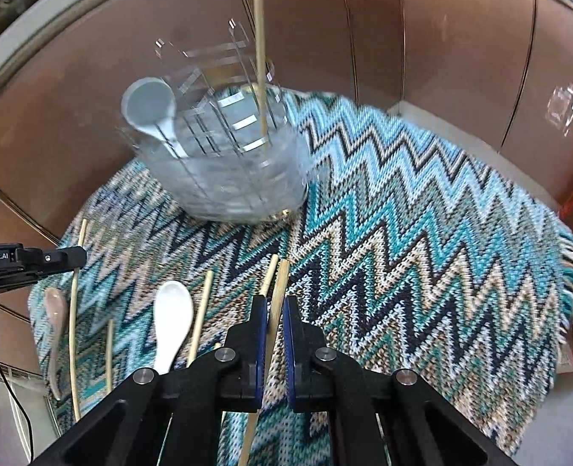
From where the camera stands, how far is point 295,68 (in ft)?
1.732

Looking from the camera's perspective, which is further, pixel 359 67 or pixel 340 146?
pixel 359 67

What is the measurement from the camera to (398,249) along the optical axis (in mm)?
209

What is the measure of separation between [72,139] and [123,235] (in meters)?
0.220

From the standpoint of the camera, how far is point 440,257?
0.195 metres

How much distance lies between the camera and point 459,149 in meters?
0.253

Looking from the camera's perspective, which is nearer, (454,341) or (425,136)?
(454,341)

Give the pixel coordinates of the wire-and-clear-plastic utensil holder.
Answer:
[226, 176]

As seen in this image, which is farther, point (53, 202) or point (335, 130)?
point (53, 202)

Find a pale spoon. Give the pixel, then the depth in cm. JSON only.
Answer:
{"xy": [150, 108], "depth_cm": 19.6}

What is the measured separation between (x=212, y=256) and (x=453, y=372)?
0.232m

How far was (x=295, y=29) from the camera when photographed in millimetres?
455

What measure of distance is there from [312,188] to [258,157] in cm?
9.4

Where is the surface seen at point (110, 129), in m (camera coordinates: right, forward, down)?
(-0.301, 0.351, -0.181)

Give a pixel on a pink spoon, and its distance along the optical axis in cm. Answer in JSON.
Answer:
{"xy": [55, 308], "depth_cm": 23.0}

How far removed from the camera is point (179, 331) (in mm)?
198

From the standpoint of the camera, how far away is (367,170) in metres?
0.262

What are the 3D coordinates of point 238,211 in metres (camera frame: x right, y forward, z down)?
(-0.044, 0.235, -0.019)

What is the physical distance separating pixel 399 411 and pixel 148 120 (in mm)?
262

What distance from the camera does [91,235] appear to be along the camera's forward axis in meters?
0.302

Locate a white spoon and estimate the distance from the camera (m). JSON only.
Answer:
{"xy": [172, 321], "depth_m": 0.203}
